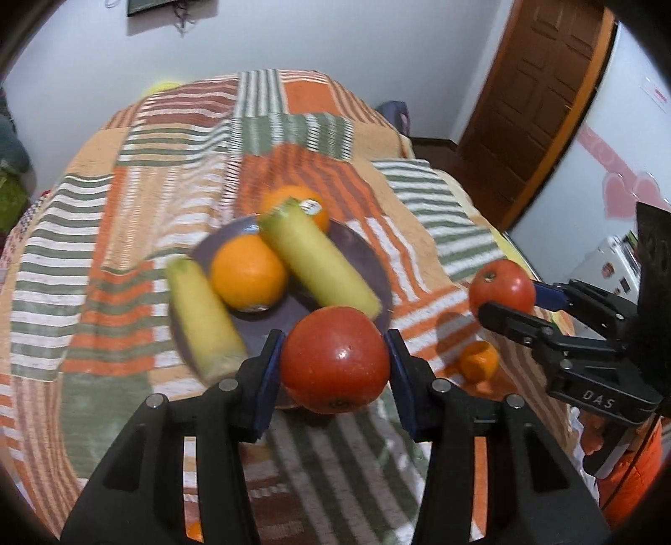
Of the pair the surface at (375, 381) and the surface at (309, 58), the one farther out is the surface at (309, 58).
Of the surface at (313, 384) and the surface at (447, 152), the one with the larger depth is the surface at (447, 152).
The distance between the lens and the surface at (528, 108) is 1159 millimeters.
Taking depth into account, the surface at (309, 58) and the surface at (393, 138) are 972 millimeters apart.
The depth of the surface at (393, 138) is 475 millimeters.
The vector from the surface at (447, 152) to the surface at (415, 299) has a length of 2138 millimeters.
Along the camera's viewing axis, the surface at (415, 299) is 243 millimeters out.
As the crow flies, the surface at (313, 384) to the surface at (528, 108) is 2094 millimeters.
